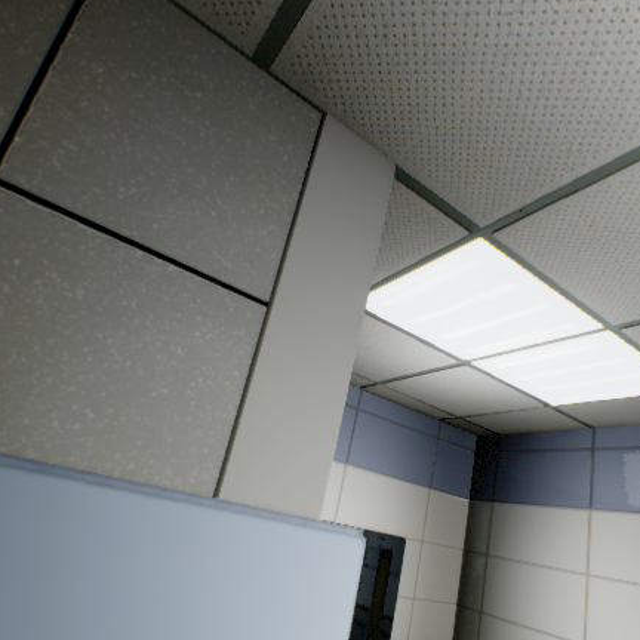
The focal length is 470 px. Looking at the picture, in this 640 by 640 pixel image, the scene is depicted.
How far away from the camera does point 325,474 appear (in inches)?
50.1

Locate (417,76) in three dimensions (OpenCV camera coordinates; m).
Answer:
(0.28, -0.67, 1.41)

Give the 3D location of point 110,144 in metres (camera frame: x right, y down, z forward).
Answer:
(-0.49, -0.41, 1.26)

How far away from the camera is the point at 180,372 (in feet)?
3.90

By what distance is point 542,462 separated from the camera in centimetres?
402

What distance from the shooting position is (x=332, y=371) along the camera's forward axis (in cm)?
137

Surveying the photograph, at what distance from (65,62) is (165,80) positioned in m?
0.23

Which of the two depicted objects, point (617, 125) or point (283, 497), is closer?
point (283, 497)

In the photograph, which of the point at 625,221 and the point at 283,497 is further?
the point at 625,221

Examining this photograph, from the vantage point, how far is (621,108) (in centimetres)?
132

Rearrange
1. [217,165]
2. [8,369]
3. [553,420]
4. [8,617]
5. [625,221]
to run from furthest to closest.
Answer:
[553,420] → [625,221] → [217,165] → [8,369] → [8,617]

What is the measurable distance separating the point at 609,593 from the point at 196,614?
3539mm

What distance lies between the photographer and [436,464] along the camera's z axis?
4460 mm

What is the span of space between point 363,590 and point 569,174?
12.1ft

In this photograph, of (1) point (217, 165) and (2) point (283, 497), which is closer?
(2) point (283, 497)

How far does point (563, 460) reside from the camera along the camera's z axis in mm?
3859

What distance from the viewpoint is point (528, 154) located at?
153cm

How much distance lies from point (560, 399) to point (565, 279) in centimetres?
166

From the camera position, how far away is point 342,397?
137cm

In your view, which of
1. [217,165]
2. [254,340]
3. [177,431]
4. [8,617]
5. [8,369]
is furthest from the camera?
[217,165]

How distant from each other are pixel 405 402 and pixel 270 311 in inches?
126

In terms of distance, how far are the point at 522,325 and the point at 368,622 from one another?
2.98m

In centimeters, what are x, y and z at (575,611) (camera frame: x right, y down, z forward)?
(197, 225, 323)
